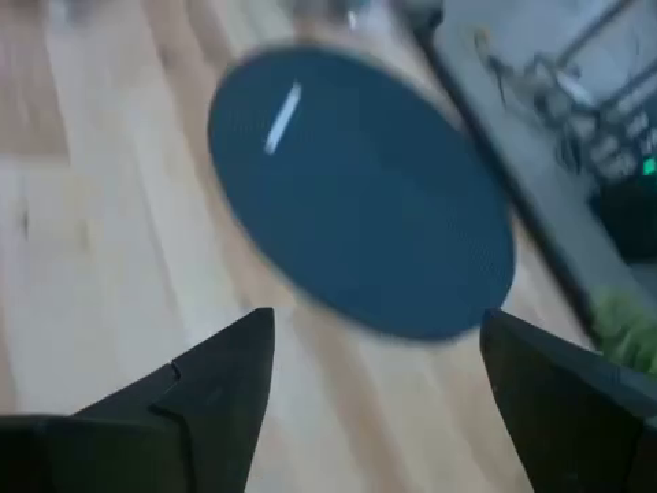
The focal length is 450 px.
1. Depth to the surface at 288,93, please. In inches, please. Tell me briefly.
I'd estimate 18.8 in.
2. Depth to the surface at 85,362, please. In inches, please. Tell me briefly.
I'd estimate 10.5 in.
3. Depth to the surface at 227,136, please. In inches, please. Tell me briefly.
I'd estimate 16.0 in.
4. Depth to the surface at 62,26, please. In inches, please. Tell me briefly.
I'd estimate 15.0 in.
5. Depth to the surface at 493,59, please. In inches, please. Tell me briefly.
I'd estimate 120.7 in.
